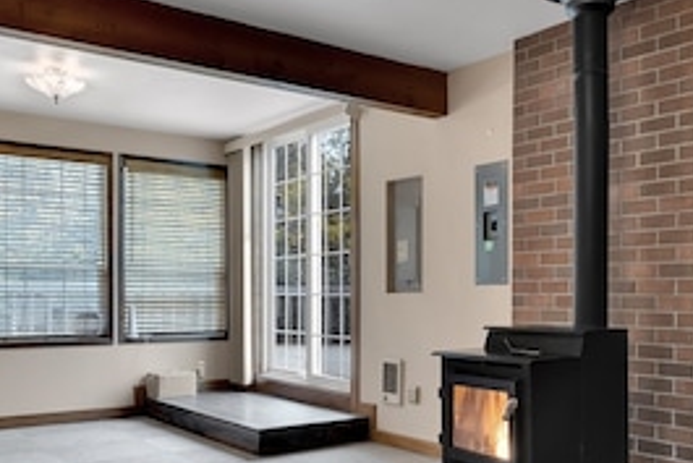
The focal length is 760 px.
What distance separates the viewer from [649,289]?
3504mm

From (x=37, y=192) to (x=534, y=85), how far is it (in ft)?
14.4

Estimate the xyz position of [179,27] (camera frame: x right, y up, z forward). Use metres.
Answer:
(-0.79, 0.99, 4.07)

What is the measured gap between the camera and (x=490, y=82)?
4.66m

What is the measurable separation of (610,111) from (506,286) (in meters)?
1.21

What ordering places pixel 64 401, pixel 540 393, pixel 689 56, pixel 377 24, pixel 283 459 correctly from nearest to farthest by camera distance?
1. pixel 540 393
2. pixel 689 56
3. pixel 377 24
4. pixel 283 459
5. pixel 64 401

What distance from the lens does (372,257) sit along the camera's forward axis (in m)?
5.63

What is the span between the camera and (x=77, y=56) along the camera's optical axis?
16.7ft

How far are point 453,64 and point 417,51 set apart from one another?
13.7 inches

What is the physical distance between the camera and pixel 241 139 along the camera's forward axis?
7.46 m

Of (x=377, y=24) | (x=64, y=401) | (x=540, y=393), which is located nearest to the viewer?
(x=540, y=393)

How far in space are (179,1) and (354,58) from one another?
1.10 m

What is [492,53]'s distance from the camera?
461cm

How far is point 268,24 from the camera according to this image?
426 centimetres

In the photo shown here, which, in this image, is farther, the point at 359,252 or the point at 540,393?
the point at 359,252

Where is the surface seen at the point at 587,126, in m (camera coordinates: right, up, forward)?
(1.10, 0.46, 3.37)

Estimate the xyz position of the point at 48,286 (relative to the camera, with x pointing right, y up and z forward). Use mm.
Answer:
(-2428, -496, 6781)

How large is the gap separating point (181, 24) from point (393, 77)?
1.31 metres

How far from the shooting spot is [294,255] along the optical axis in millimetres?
6867

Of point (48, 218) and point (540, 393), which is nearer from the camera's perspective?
point (540, 393)

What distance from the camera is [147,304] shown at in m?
7.19

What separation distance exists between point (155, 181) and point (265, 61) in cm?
330
